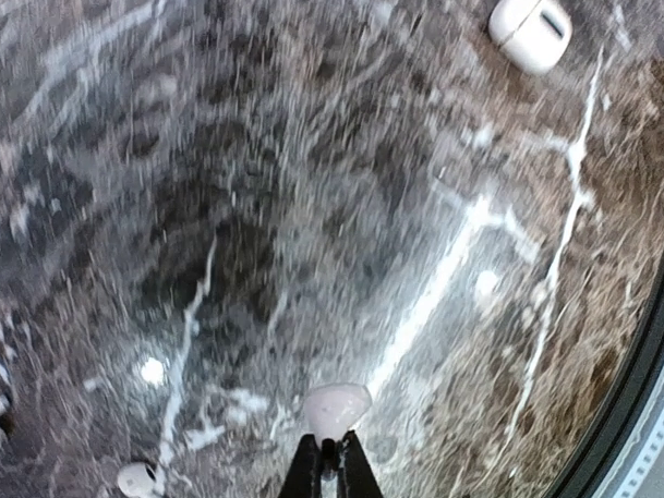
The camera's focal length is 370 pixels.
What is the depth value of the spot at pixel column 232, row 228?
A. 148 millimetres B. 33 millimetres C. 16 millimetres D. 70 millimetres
A

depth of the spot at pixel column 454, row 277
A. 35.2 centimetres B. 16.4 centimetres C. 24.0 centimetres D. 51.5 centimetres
B

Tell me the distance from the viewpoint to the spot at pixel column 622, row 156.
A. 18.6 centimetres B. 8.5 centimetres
A

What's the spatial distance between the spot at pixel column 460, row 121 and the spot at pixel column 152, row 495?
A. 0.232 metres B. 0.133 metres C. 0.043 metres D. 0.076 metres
A

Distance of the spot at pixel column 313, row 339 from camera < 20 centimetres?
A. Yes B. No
A

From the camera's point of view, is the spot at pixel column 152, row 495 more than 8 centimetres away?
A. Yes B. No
A

